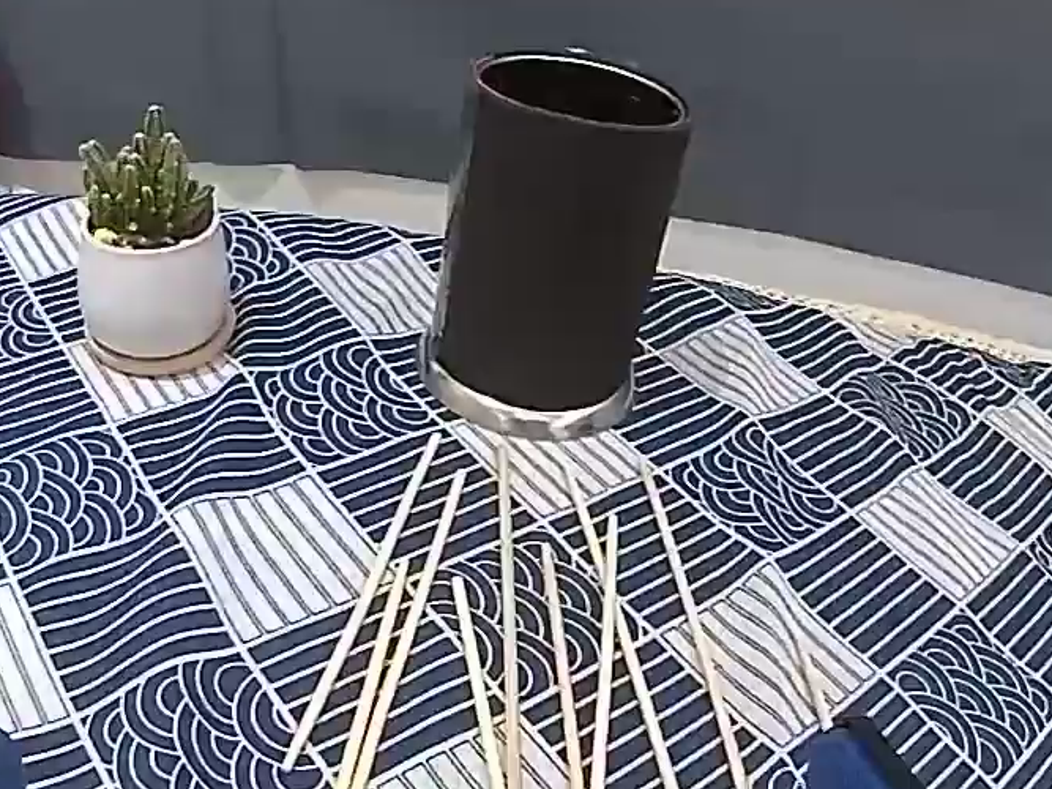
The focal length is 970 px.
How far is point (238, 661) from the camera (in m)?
0.36
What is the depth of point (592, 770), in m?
0.33
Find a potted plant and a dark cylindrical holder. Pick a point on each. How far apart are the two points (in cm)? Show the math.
Potted plant: at (155, 264), depth: about 44.8 cm
Dark cylindrical holder: at (574, 150), depth: about 39.1 cm
Difference across the image: about 19.4 cm
Depth difference = 44.8 - 39.1 = 5.7 cm
Total distance = sqrt(difference across the image^2 + depth difference^2) = sqrt(19.4^2 + 5.7^2) = 20.2 cm
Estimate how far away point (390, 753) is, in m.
0.34
